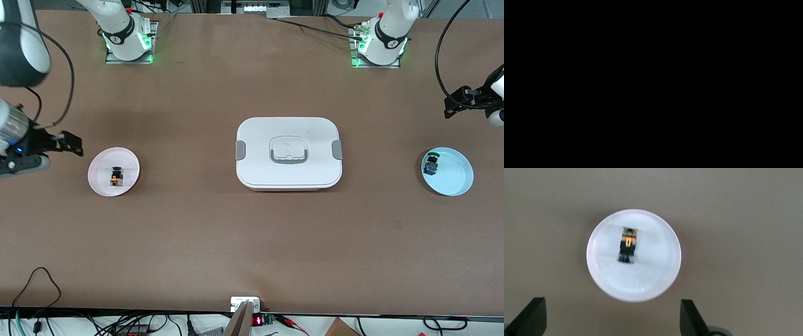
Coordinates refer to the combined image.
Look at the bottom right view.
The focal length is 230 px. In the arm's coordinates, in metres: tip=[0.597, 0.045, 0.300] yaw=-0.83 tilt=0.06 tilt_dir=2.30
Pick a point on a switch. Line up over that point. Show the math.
Switch: at (629, 245)
Going straight down, the gripper lands at: (632, 235)
Gap right in the picture: about -0.006 m
Gap up in the picture: about -0.019 m
Picture right, in the arm's axes = (cos(yaw), sin(yaw)) = (cos(-0.83), sin(-0.83)) = (0.675, -0.738)
Picture up, in the arm's axes = (-sin(yaw), cos(yaw)) = (0.738, 0.675)
Move = gap right * picture right + gap up * picture up = -0.006 * (0.675, -0.738) + (-0.019) * (0.738, 0.675) = (-0.018, -0.008) m
Goal = tip + move = (0.597, 0.045) + (-0.018, -0.008) = (0.579, 0.037) m
Distance to move = sqrt((-0.018)^2 + (-0.008)^2) = 0.01970 m
Lined up to begin with (within 0.02 m)? 0.01970 < 0.02, so yes
